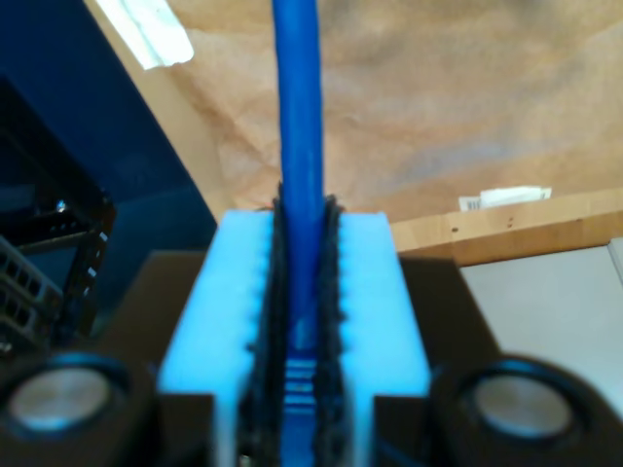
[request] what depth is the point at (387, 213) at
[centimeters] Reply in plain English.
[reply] The point at (387, 213) appears at a camera distance of 56.1 cm.
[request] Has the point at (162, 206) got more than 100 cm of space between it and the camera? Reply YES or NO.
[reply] NO
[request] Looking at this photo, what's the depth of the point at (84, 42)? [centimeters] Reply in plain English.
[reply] The z-distance from the camera to the point at (84, 42) is 47.9 cm.
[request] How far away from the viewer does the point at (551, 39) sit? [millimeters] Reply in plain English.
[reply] Along the camera's viewing axis, the point at (551, 39) is 423 mm out.
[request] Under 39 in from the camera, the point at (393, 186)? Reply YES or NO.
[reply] YES
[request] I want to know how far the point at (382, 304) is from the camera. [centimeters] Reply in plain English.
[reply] Relative to the camera, the point at (382, 304) sits at a depth of 8.7 cm.
